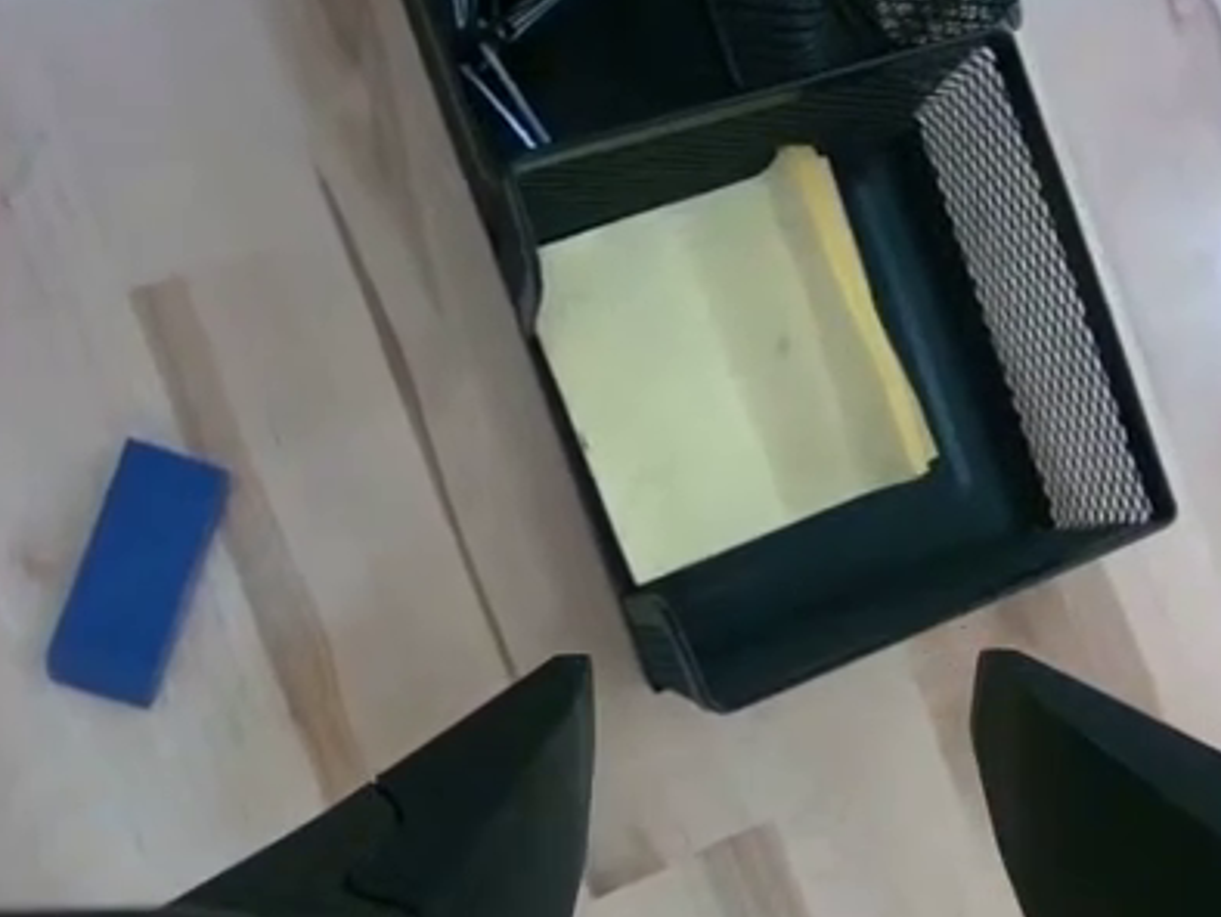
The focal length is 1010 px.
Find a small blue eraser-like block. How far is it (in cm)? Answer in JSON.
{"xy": [134, 565], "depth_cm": 19.6}
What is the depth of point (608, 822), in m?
0.221
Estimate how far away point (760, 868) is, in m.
0.228
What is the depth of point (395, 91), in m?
0.217
